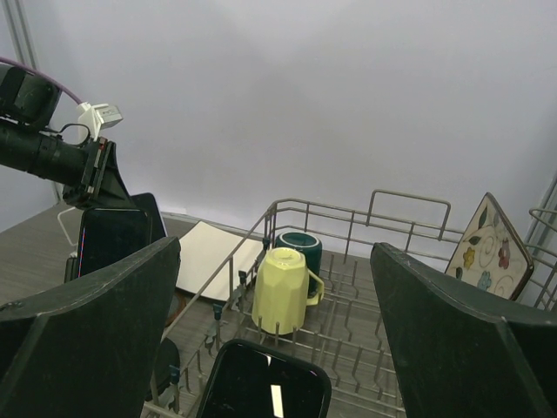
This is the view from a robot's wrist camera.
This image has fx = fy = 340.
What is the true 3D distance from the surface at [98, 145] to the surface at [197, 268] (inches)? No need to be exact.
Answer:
Looks like 12 inches.
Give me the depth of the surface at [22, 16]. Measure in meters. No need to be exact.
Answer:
0.78 meters, roughly.
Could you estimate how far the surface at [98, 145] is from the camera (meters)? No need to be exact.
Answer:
0.48 meters from the camera.
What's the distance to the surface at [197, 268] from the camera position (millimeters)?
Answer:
Looks like 685 millimeters.
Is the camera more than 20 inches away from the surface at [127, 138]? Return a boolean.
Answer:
true
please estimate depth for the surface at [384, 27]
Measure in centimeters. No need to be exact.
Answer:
Its depth is about 60 centimeters.
